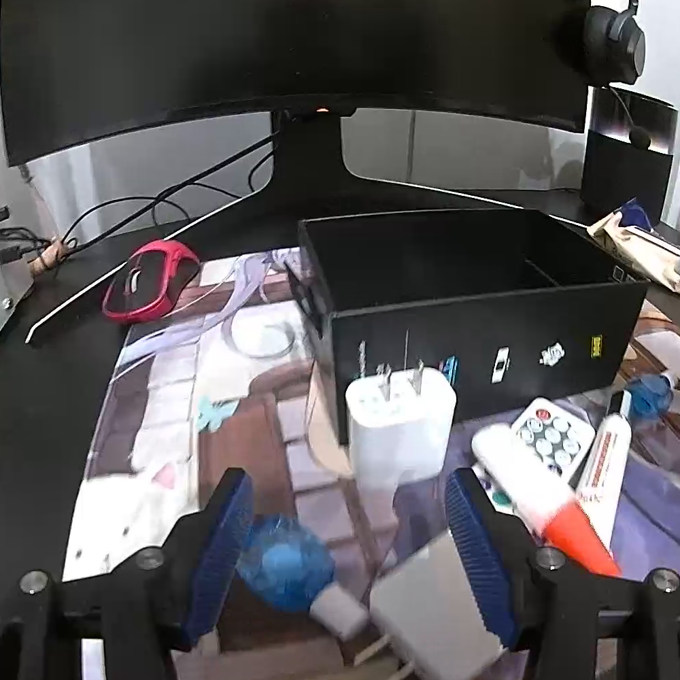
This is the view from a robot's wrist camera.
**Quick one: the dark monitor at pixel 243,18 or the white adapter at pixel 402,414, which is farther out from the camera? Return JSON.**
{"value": "dark monitor"}

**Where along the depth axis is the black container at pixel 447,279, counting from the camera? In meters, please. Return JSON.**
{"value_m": 0.289}

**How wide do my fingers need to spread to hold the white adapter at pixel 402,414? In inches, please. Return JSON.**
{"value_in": 1.6}

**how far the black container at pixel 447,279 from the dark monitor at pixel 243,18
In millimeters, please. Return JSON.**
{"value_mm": 279}

